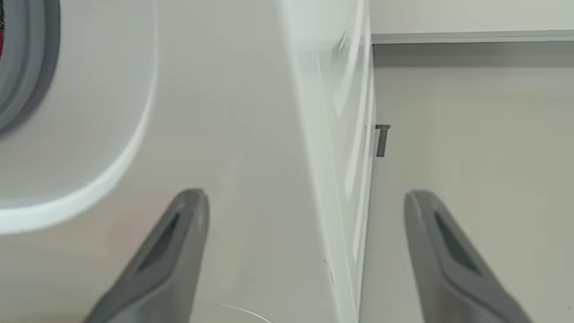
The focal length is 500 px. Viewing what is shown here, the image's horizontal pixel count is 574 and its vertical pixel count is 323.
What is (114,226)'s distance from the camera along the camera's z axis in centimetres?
36.5

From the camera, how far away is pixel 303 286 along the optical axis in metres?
0.38

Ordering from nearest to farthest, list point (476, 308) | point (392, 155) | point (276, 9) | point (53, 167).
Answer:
point (476, 308), point (276, 9), point (53, 167), point (392, 155)

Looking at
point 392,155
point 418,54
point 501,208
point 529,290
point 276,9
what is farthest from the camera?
point 418,54

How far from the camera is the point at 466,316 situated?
7.6cm

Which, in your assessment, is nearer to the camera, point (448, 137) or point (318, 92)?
point (318, 92)

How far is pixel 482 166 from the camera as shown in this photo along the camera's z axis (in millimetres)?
694

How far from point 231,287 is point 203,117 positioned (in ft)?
0.55

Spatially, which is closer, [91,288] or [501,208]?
[91,288]

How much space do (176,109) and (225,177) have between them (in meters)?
0.06

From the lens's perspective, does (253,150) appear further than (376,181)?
No

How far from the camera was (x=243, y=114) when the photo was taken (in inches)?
10.96

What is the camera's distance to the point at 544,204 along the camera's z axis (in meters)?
0.63

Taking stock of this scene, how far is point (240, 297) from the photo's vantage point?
0.41 metres

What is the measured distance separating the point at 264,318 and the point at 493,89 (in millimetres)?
591

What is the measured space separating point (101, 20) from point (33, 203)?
0.605 feet

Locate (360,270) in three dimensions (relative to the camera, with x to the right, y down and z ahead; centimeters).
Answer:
(7.6, 11.4, 53.3)

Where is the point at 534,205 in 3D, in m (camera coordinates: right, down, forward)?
(0.307, 0.055, 0.628)

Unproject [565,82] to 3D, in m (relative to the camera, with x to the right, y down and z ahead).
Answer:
(0.446, -0.127, 0.807)

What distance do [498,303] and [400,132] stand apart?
27.92 inches

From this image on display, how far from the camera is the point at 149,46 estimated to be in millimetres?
276

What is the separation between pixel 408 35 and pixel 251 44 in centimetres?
65.4

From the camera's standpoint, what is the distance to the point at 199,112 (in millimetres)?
283
